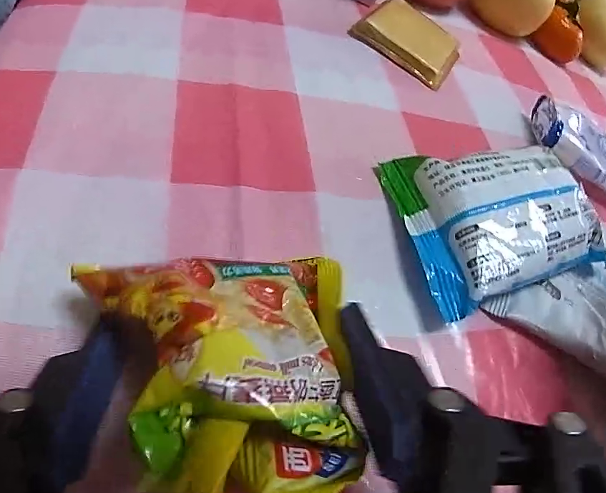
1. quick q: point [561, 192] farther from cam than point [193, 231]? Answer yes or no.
yes
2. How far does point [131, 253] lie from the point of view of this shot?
It's about 5.3 in away.
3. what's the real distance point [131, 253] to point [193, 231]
roughly 0.9 in
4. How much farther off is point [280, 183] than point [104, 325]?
Around 2.7 in, I think.
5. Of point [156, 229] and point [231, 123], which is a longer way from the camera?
Farther: point [231, 123]
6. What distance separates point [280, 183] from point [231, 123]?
Estimated: 1.3 in.
